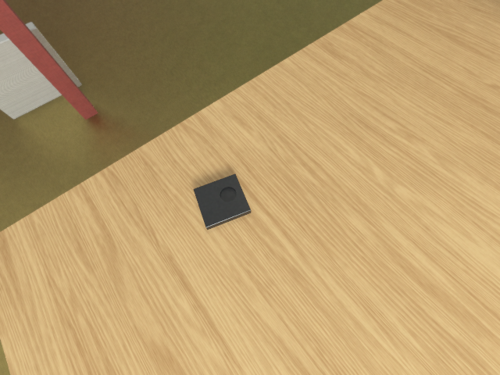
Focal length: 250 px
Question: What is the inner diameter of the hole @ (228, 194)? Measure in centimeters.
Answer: 2 centimetres

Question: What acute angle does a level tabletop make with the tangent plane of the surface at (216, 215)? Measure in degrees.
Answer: 0°

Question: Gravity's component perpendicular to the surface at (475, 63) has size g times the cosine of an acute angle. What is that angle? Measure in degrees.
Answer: 0°

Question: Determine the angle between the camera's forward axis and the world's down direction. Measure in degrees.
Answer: 26°

